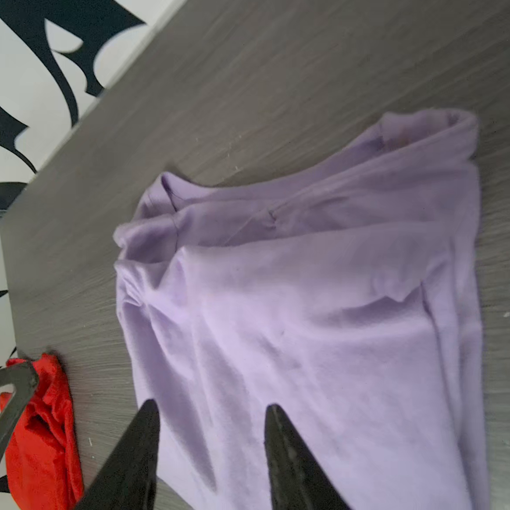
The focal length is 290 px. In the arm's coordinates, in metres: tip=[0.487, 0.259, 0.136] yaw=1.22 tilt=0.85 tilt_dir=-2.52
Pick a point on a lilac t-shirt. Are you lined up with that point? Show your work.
Lilac t-shirt: pixel (292, 331)
Where the gripper would land if lowered vertically: (310, 351)
Error right in the image ≈ -0.008 m
Error up in the image ≈ 0.009 m
Image right, in the arm's axes = (cos(yaw), sin(yaw)) = (cos(1.22), sin(1.22)) = (0.344, 0.939)
Image up, in the arm's axes = (-sin(yaw), cos(yaw)) = (-0.939, 0.344)
Move = error right × image right + error up × image up = -0.008 × (0.344, 0.939) + 0.009 × (-0.939, 0.344) = (-0.011, -0.004) m
Target = tip + move = (0.487, 0.259) + (-0.011, -0.004) = (0.476, 0.255) m
Length of the move = √((-0.011)² + (-0.004)²) = 0.012 m
Lined up (within 0.02 m)? 0.012 < 0.02, so yes
